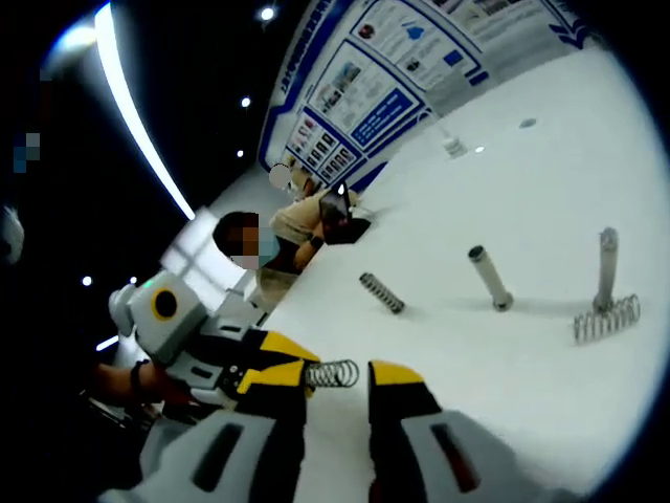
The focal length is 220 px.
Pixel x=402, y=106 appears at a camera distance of 179.4 cm.
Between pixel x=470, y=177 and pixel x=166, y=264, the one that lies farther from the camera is pixel x=166, y=264.
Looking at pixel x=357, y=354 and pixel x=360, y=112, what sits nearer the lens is pixel x=357, y=354.
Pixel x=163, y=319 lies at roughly 13.3 cm from the camera.
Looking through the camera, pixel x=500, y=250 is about 15.9 cm away.
